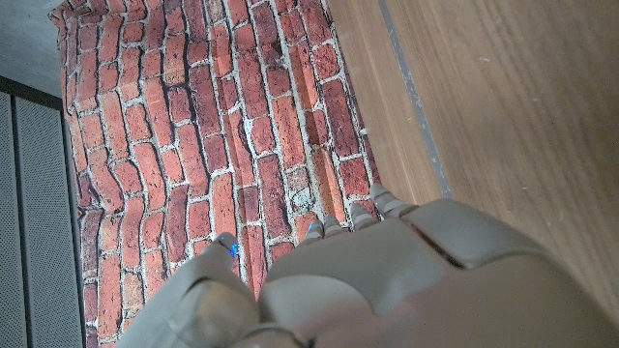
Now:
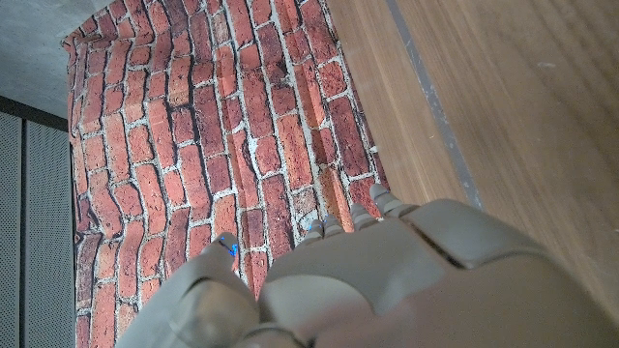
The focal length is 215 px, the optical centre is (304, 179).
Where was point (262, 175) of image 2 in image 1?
[257, 155]
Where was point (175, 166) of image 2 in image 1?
[173, 145]
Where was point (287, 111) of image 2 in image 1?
[282, 93]
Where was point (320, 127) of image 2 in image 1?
[313, 109]
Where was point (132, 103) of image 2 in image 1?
[127, 82]
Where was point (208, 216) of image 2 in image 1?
[206, 192]
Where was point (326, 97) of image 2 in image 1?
[319, 79]
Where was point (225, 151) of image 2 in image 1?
[222, 131]
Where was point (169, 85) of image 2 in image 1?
[164, 64]
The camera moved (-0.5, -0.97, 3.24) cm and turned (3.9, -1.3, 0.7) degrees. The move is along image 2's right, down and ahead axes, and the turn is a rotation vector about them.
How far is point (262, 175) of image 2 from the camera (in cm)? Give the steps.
In image 1: (257, 155)
Lens distortion: small
Corrected for the turn = (257, 155) rotated by (-3.9, 1.3, -0.7) degrees = (262, 170)
Parallax in y = 170 − 175 = -5 px, too small to triangulate
Depth ≈ 53.2 cm
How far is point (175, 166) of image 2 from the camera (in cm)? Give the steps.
In image 1: (173, 145)
Lens distortion: small
Corrected for the turn = (173, 145) rotated by (-3.9, 1.3, -0.7) degrees = (180, 162)
Parallax in x = 180 − 175 = 5 px, too small to triangulate
Depth ≈ 57.1 cm
